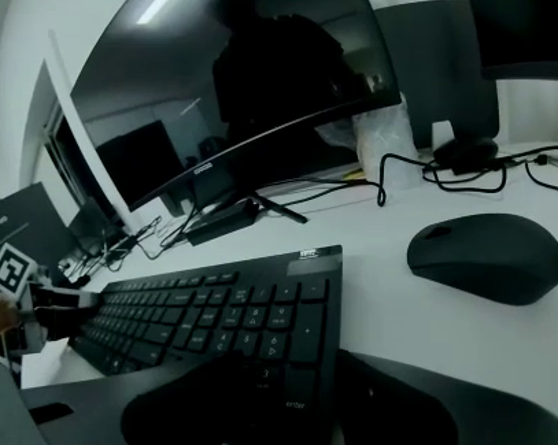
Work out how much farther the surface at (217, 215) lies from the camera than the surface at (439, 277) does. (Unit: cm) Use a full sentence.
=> From the viewpoint, the surface at (217, 215) is farther than the surface at (439, 277) by approximately 23.8 centimeters.
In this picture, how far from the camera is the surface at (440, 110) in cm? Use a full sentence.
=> The distance from the camera to the surface at (440, 110) is 26.8 centimeters.
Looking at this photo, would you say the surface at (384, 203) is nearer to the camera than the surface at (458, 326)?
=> No
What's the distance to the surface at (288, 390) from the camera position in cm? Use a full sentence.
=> The z-distance from the camera to the surface at (288, 390) is 7.9 centimeters.
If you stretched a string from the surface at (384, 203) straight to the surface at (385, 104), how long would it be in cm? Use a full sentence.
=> The estimated distance from the surface at (385, 104) to the surface at (384, 203) is 11.6 centimeters.
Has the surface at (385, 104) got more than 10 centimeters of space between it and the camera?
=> Yes
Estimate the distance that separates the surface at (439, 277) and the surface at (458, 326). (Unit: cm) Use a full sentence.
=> The actual distance between the surface at (439, 277) and the surface at (458, 326) is close to 3.5 centimeters.
